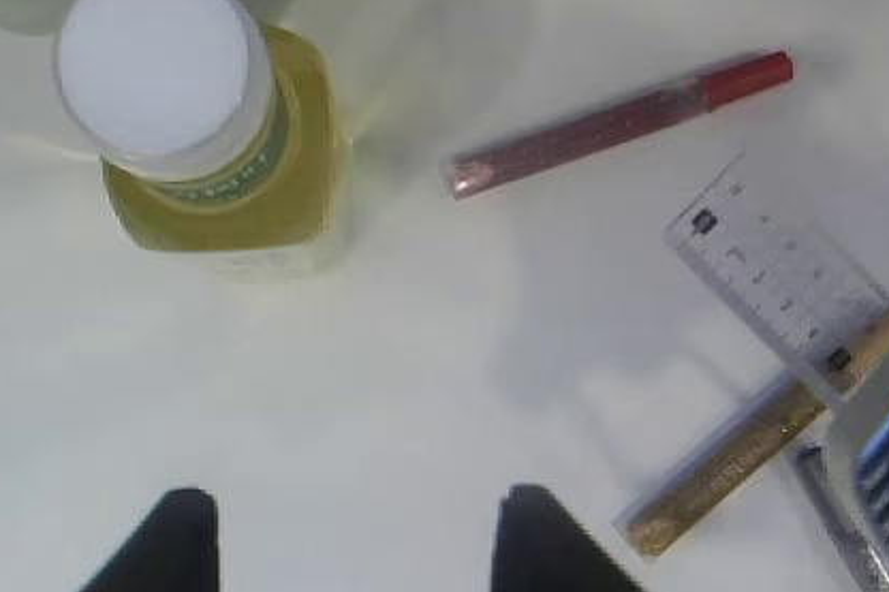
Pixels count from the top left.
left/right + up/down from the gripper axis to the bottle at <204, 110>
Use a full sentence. In the gripper's own frame, pointing the fingers straight at the bottle at <204, 110> calls for a shift of 2.8 centimetres left and 3.2 centimetres up.
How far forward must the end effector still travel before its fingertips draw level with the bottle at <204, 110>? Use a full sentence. For the fingertips to be even with the bottle at <204, 110>, the arm must advance 9.5 centimetres.
